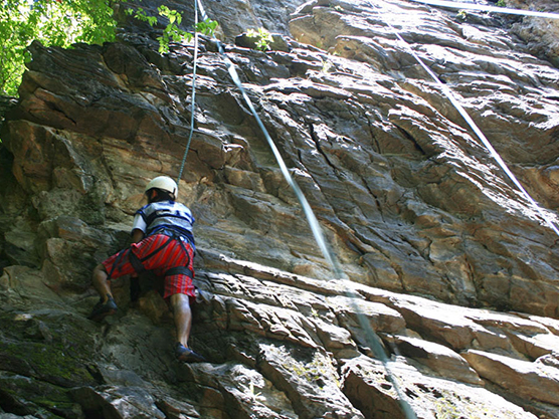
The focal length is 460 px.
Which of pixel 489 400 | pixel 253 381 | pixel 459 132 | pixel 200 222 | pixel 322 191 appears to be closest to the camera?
pixel 253 381

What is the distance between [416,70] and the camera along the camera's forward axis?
13208 millimetres

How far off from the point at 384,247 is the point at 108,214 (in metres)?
4.42

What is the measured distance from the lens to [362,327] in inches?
226

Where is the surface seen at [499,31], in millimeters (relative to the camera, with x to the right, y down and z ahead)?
(7734, -6313, 17061)

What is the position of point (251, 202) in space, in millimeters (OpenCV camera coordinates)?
(-468, -117, 7587)

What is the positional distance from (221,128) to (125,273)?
4.46m

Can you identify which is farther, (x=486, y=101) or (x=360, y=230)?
(x=486, y=101)

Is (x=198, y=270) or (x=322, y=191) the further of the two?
(x=322, y=191)

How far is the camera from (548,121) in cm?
1096

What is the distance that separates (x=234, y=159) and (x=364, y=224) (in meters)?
2.54

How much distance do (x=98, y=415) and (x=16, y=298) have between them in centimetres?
182

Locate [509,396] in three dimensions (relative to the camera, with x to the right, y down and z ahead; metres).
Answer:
(2.56, 2.10, 5.40)

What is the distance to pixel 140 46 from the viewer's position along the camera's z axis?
9.55m

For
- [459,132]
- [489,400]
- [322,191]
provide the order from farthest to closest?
[459,132] > [322,191] > [489,400]

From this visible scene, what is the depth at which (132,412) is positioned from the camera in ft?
11.5

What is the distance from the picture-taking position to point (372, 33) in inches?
578

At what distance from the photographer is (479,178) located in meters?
9.13

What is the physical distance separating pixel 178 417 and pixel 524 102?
1123 centimetres

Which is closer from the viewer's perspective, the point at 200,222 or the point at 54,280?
the point at 54,280

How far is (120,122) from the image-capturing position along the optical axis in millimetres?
7258

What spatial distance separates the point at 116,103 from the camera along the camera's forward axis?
737 cm

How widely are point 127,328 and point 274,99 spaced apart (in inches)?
256
